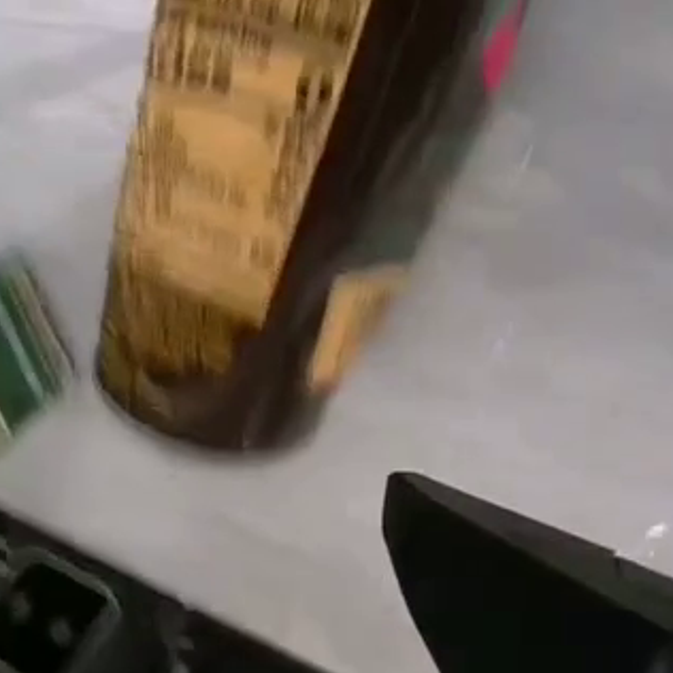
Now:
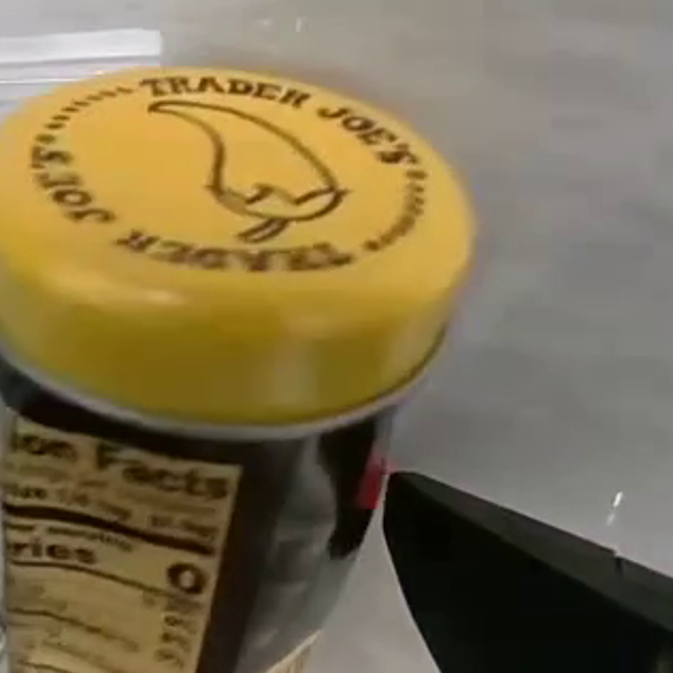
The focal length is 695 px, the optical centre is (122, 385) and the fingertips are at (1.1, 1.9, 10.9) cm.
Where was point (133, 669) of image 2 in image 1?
[233, 232]
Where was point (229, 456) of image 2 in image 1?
out of view
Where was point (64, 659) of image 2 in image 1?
[170, 230]
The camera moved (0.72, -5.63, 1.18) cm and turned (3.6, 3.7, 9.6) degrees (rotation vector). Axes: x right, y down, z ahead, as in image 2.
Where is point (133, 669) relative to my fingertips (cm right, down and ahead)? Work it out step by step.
Same point in image 1: (233, 232)
Lens distortion: small
With the camera's turn undone = (233, 232) rotated by (-3.6, -3.7, -9.6) degrees = (164, 266)
Shift in y = 266 - 669 = -403 px
Pixels from centre = 266 - 385 = -119 px
Depth = (focal length · move down - pixels from centre · move ahead) / shift = (695 · (-5.63) - (-119) · 1.18) / (-403) = (-3912.85 - (-140.42)) / (-403) = -3772.43 / (-403) = 9.4 cm
Right of the camera = (x - centre x) · depth / focal length = (133 - 122) · 9.4 / 695 = 0.1 cm
Down from the camera = (y - centre y) · depth / focal length = (669 - 385) · 9.4 / 695 = 3.8 cm
Offset = (right, down, depth) - fingertips = (0.1, 3.8, 9.4) - (1.1, 1.9, 10.9) = (-1.0, 1.9, -1.5) cm
Between the fingers? maybe
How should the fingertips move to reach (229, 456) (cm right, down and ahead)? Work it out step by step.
Same point in image 1: out of view, so can't triangulate
Depth ≈ 6.7 cm
Right of the camera = (x - centre x) · depth / focal length = (229 - 122) · 6.7 / 695 = 1.0 cm
Down from the camera = (y - centre y) · depth / focal length = (456 - 385) · 6.7 / 695 = 0.7 cm
Offset = (right, down, depth) - fingertips = (1.0, 0.7, 6.7) - (1.1, 1.9, 10.9) = (-0.1, -1.2, -4.2) cm
Between the fingers? no
